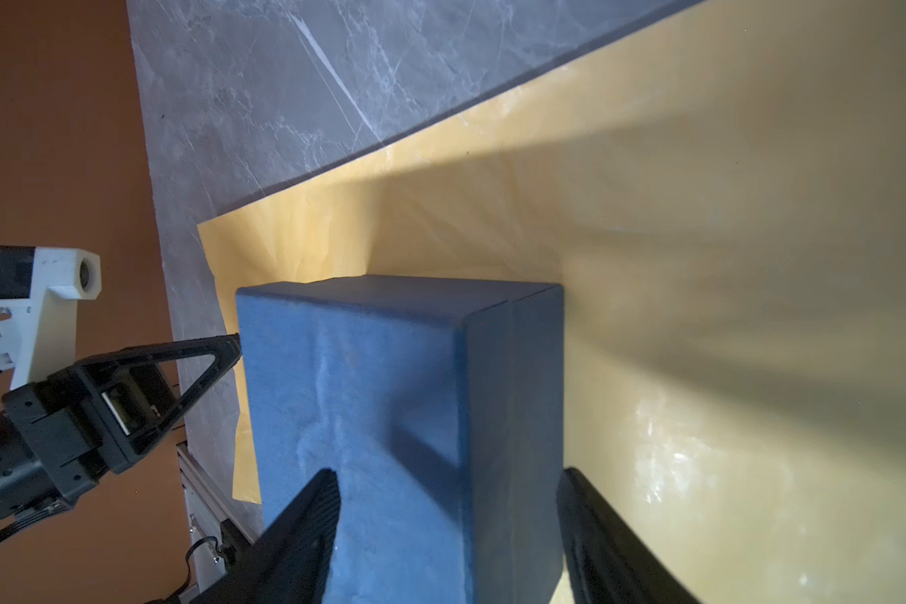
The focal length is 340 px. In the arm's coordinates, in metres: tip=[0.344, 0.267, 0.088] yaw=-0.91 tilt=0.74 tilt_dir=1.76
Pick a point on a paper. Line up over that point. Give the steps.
Paper: pixel (706, 260)
Where the gripper would land: (443, 485)
Offset right in the picture ≈ 0.051 m
Offset up in the picture ≈ 0.056 m
Picture right, in the arm's axes = (cos(yaw), sin(yaw)) = (cos(-0.91), sin(-0.91)) = (0.614, -0.790)
Picture up, in the arm's axes = (-sin(yaw), cos(yaw)) = (0.790, 0.614)
Move = offset right × picture right + offset up × picture up = 0.051 × (0.614, -0.790) + 0.056 × (0.790, 0.614) = (0.076, -0.006) m
Target = tip + move = (0.344, 0.267) + (0.076, -0.006) = (0.420, 0.261) m
Distance to move = √(0.076² + (-0.006)²) = 0.076 m
Lined up already (within 0.02 m)? 0.076 ≥ 0.02, so no
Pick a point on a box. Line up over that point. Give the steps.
Box: pixel (382, 391)
Where the gripper would land: (443, 485)
Offset right in the picture ≈ -0.022 m
Offset up in the picture ≈ 0.021 m
Picture right, in the arm's axes = (cos(yaw), sin(yaw)) = (cos(-0.91), sin(-0.91)) = (0.614, -0.790)
Picture up, in the arm's axes = (-sin(yaw), cos(yaw)) = (0.790, 0.614)
Move = offset right × picture right + offset up × picture up = -0.022 × (0.614, -0.790) + 0.021 × (0.790, 0.614) = (0.003, 0.030) m
Target = tip + move = (0.344, 0.267) + (0.003, 0.030) = (0.347, 0.297) m
Distance to move = √(0.003² + 0.030²) = 0.030 m
Lined up already (within 0.02 m)? 0.030 ≥ 0.02, so no
